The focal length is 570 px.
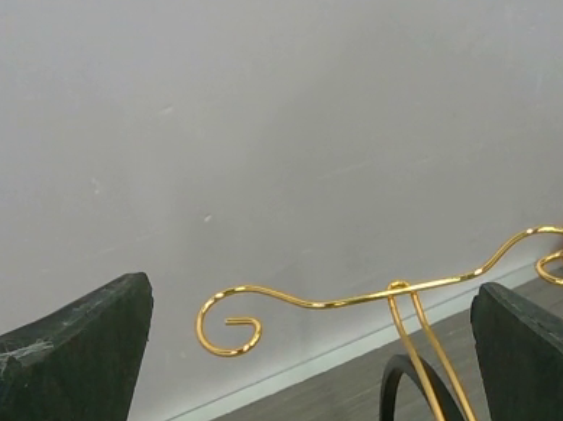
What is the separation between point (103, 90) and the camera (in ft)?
1.162

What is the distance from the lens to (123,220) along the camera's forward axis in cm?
41.8

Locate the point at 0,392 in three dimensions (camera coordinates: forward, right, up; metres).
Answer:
(0.081, -0.039, -0.026)

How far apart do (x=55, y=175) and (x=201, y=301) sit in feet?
0.587

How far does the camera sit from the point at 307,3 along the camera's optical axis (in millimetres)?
370

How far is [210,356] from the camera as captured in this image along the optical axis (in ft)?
1.818

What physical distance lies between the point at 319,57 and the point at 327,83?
0.023 meters

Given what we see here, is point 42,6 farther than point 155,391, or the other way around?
point 155,391

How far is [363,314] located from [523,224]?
21.1 centimetres

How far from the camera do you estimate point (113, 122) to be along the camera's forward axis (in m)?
0.370

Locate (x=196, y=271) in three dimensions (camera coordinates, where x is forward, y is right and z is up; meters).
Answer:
(0.476, -0.070, -0.051)

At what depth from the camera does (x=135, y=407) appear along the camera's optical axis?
55.6 cm

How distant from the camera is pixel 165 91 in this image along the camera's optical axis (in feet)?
1.215

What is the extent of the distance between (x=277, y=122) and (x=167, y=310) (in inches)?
7.56

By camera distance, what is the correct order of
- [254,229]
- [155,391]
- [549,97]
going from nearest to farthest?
[254,229] → [549,97] → [155,391]

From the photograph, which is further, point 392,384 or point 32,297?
point 32,297

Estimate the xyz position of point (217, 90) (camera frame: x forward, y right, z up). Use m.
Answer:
(0.383, -0.042, 0.080)

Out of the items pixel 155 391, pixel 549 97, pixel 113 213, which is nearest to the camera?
pixel 113 213

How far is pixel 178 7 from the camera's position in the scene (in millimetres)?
341

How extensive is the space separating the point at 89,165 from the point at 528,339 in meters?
0.330

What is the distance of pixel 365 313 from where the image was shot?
614 mm

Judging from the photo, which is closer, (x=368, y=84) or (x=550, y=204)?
(x=368, y=84)

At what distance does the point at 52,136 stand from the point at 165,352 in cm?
24.2
